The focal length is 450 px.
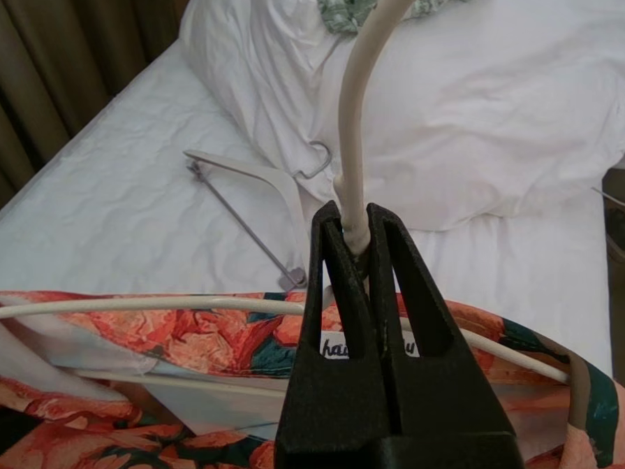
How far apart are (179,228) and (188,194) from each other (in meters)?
0.09

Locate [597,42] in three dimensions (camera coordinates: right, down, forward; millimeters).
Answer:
(565, -381, 871)

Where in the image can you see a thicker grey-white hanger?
[247, 174]

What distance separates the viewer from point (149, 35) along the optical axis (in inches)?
74.87

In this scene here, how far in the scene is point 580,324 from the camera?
814 millimetres

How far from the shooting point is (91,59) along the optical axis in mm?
1690

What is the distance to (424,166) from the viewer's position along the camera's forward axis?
84.1cm

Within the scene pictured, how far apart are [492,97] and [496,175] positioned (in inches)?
5.68

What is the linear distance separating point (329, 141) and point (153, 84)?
54.4 centimetres

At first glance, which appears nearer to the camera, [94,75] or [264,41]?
[264,41]

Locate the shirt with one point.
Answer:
[191,331]

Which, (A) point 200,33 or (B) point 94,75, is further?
(B) point 94,75

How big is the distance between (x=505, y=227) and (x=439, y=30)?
422 millimetres

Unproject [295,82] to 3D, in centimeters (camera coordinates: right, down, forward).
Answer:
(-3.5, -30.1, 89.9)

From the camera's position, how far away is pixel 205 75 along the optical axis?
1119mm

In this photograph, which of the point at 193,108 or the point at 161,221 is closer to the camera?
the point at 161,221

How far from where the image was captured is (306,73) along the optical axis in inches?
34.05

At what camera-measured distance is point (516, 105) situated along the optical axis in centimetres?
82.4

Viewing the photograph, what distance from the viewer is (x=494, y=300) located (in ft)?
2.74
